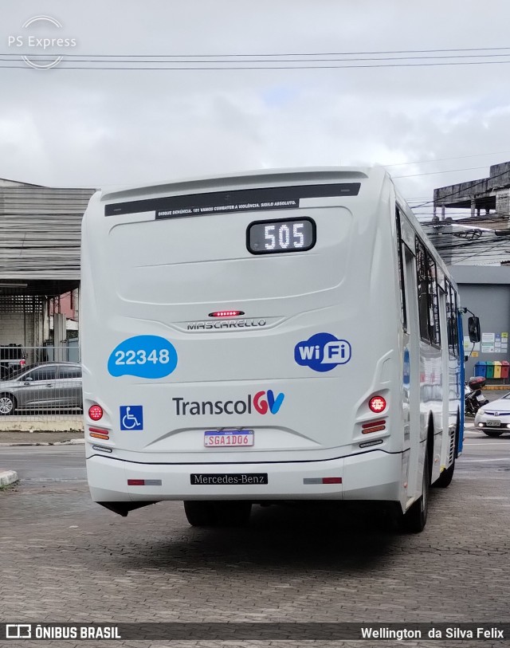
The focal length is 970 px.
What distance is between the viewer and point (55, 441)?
2414cm

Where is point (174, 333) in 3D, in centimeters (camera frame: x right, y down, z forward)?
(-65, 8, 787)

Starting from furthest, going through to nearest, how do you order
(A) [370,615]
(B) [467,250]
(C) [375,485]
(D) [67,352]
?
(B) [467,250], (D) [67,352], (C) [375,485], (A) [370,615]

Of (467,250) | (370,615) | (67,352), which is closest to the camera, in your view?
(370,615)

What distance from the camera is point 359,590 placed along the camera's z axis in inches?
276

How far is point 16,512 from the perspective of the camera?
1193 centimetres

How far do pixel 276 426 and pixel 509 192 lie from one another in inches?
1933

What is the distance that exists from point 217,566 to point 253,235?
9.05 feet

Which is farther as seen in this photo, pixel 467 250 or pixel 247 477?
pixel 467 250

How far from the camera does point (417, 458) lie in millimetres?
8891

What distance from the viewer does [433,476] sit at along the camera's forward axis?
420 inches

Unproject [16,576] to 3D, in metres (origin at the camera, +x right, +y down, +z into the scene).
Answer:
(-1.86, 1.97, 7.56)

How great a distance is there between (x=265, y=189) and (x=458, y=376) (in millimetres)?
8222

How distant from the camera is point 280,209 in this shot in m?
7.84

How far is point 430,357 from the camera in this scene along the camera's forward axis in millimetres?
10352

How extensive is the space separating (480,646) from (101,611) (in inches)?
95.1

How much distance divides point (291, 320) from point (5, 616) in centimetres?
305

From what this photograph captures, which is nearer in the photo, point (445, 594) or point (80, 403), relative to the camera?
point (445, 594)

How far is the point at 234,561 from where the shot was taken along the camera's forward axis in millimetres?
8312

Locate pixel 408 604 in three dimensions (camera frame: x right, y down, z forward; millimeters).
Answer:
(1024, 1872, 6469)

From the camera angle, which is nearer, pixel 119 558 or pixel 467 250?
pixel 119 558

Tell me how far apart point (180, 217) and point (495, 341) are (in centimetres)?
3872

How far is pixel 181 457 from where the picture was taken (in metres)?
7.77
